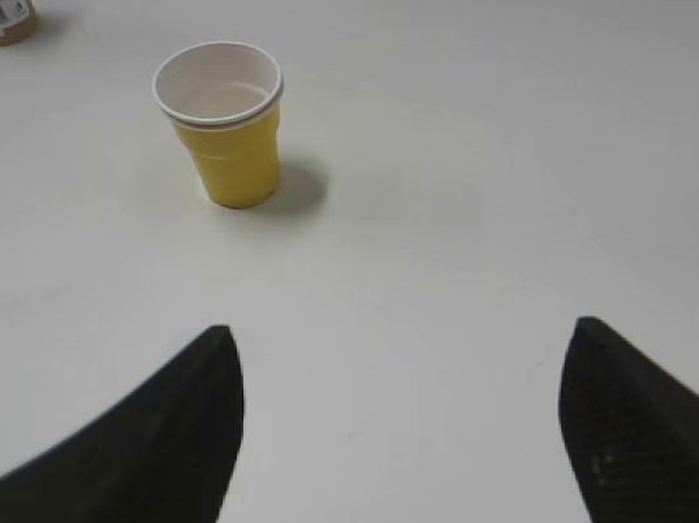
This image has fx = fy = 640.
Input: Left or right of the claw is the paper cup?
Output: left
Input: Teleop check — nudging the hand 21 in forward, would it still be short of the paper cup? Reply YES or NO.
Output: NO
